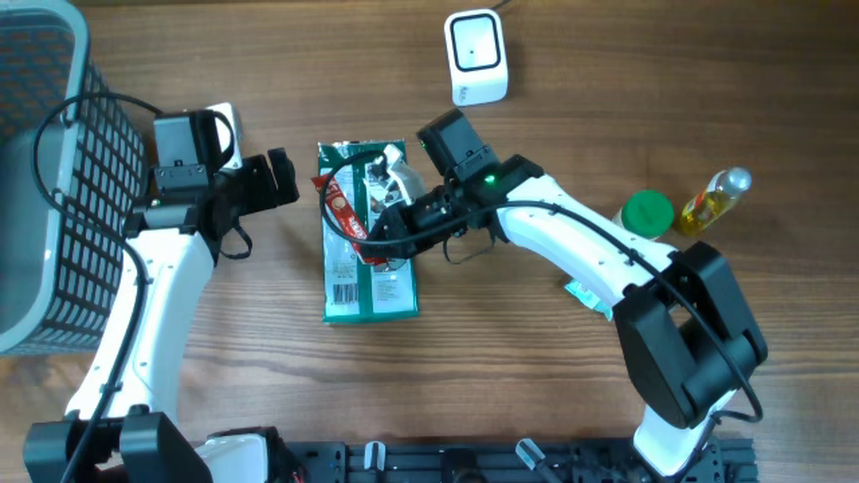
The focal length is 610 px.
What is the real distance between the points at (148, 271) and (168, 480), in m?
0.17
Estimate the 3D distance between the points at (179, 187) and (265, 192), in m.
0.14
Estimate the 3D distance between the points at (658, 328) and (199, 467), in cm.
35.9
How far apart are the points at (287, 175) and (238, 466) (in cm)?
33.3
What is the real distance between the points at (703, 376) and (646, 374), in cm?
4.2
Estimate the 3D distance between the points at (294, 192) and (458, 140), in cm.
22.0
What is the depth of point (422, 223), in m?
0.73
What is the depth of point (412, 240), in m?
0.71
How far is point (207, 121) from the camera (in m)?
0.62
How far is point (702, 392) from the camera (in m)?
0.47
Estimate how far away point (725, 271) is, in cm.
46.5
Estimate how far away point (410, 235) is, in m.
0.71
